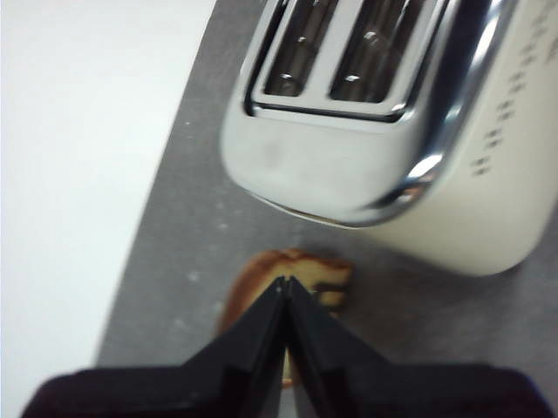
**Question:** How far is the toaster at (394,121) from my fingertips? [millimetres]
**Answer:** 82

